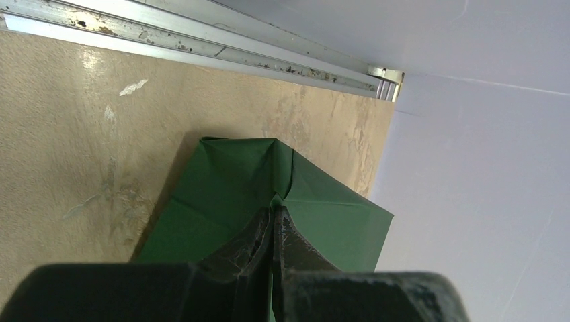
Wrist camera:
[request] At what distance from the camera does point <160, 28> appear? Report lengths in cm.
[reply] 17 centimetres
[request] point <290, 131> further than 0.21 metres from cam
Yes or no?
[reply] yes
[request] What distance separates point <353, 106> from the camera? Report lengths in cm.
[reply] 35 centimetres
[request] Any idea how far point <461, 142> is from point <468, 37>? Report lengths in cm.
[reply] 26 centimetres
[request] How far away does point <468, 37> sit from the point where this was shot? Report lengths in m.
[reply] 0.22 metres
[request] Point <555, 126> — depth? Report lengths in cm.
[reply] 38 centimetres
